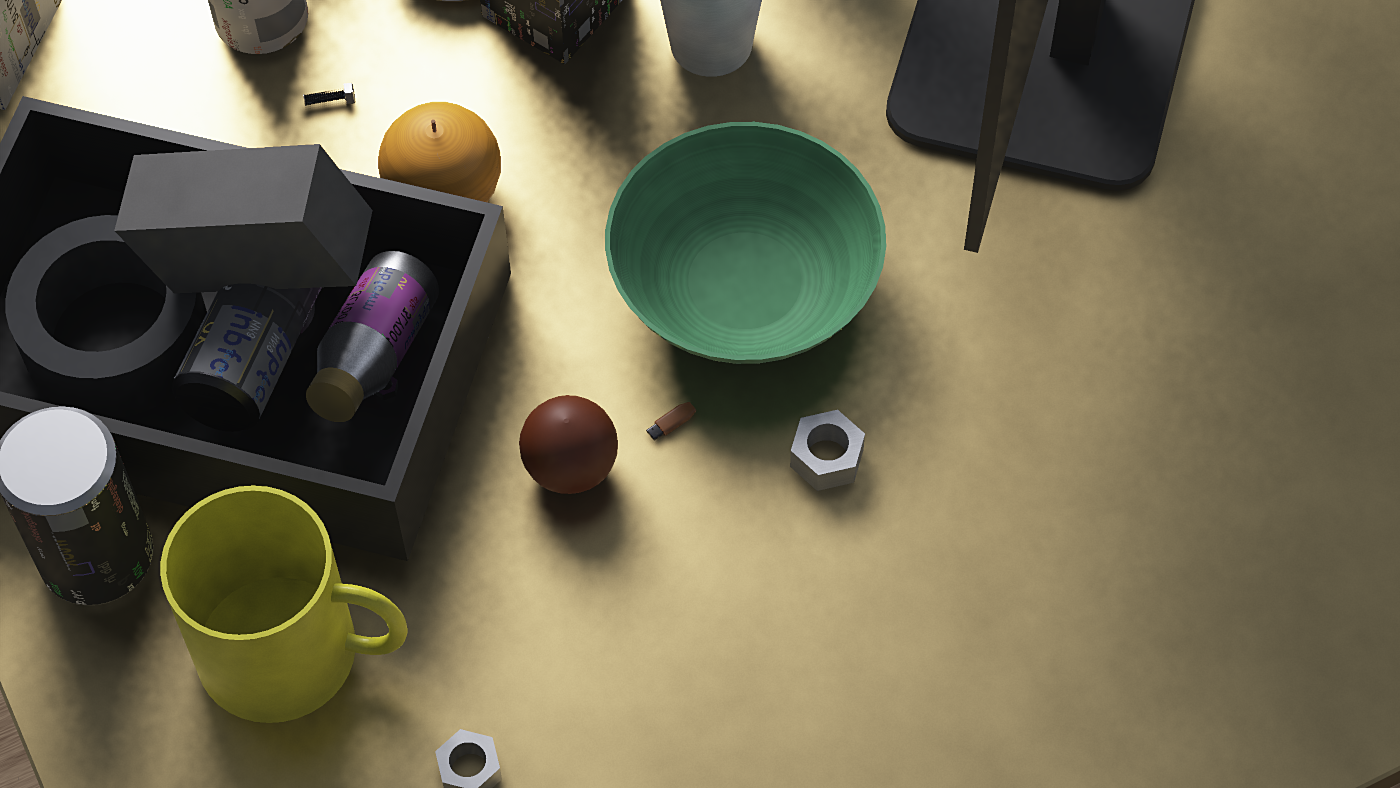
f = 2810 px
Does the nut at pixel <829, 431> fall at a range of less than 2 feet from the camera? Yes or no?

No

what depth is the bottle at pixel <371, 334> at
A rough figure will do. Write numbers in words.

Five feet

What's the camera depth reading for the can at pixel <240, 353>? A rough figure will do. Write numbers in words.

Five feet

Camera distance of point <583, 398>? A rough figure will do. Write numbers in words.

Five feet

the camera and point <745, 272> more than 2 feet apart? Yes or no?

Yes

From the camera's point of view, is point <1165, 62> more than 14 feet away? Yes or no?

No

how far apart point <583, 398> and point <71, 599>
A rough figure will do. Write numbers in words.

One foot

